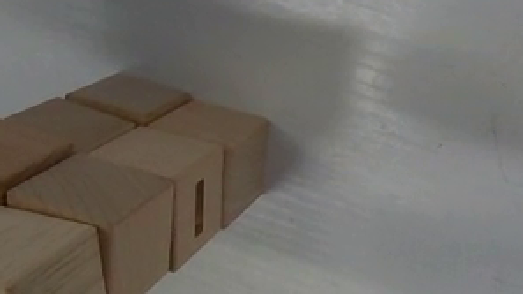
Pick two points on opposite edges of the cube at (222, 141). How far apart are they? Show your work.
True span ≈ 3.7 cm
Edges: (194, 103), (259, 192)
Apparent span = sqrt((259 - 194)^2 + (192 - 103)^2) = 110 px
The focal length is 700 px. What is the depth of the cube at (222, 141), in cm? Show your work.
Depth = focal length * true span / apparent span = 700 * 3.7 / 110 = 23.5 cm
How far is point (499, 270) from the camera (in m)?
0.233
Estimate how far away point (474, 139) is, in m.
0.216
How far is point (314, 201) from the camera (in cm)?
24.4
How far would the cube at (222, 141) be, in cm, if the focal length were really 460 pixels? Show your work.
Depth = focal length * true span / apparent span = 460 * 3.7 / 110 = 15.5 cm
